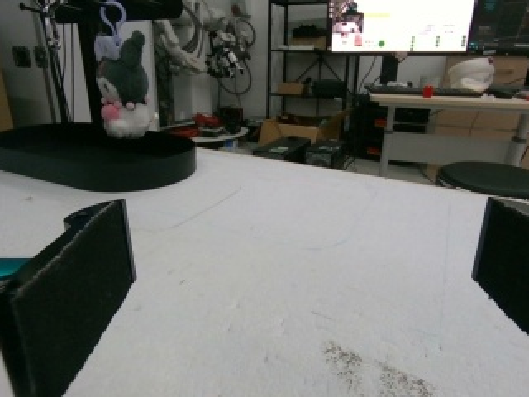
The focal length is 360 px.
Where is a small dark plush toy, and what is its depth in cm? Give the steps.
Pixel: (121, 76)
Edge pixels: (119, 50), (130, 136)
Size in the image = √((130 − 119)² + (136 − 50)²) = 87 px
Actual size ≈ 10.0 cm
Depth = focal length × actual size ÷ size in the image = 360 × 10.0 ÷ 87 = 41.4 cm
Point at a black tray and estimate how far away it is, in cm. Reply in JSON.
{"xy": [93, 169], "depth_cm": 36.1}
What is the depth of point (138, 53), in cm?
42.1
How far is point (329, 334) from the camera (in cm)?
18.5
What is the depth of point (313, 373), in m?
0.16
